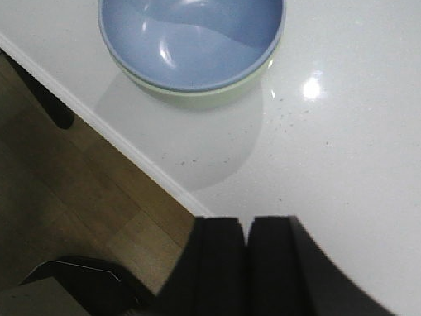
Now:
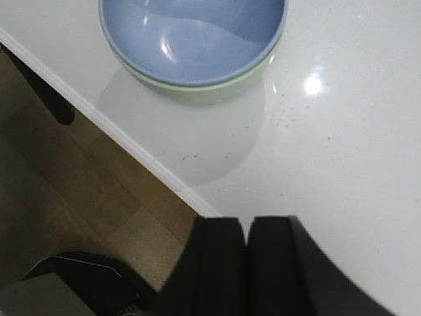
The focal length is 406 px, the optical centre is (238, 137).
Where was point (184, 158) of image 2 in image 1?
[182, 163]
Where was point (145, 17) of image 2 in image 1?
[144, 23]
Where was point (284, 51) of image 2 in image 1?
[283, 56]
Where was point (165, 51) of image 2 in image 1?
[164, 57]
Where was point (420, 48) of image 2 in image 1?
[418, 53]
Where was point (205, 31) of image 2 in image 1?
[204, 37]
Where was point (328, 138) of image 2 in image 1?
[327, 143]
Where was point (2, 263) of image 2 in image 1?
[0, 268]
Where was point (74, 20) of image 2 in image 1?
[73, 25]
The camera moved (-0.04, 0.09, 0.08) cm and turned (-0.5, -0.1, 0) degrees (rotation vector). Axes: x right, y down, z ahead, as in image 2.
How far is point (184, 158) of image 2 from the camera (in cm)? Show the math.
In image 1: (182, 163)
Lens distortion: small
Corrected for the turn = (182, 163) rotated by (0.5, 0.1, 0) degrees = (183, 159)
Parallax in x = 183 - 184 = -1 px, too small to triangulate
Depth ≈ 32.3 cm
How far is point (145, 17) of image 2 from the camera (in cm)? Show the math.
In image 1: (144, 23)
Lens distortion: small
Corrected for the turn = (144, 23) rotated by (0.5, 0.1, 0) degrees = (145, 19)
Parallax in y = 19 - 17 = 2 px, too small to triangulate
Depth ≈ 34.3 cm
